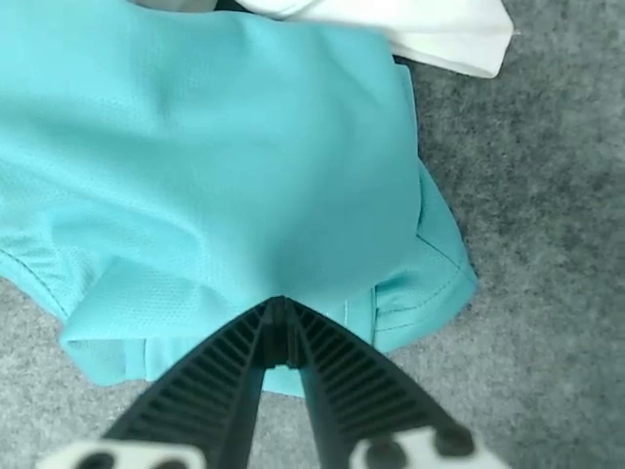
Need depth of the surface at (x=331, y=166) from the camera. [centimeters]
Roughly 13.3 cm
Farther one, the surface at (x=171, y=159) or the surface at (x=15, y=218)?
The surface at (x=15, y=218)
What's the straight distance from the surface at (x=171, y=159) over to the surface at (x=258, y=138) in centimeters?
Roughly 2.5 cm
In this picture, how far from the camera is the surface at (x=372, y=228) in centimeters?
Roughly 14.3 cm
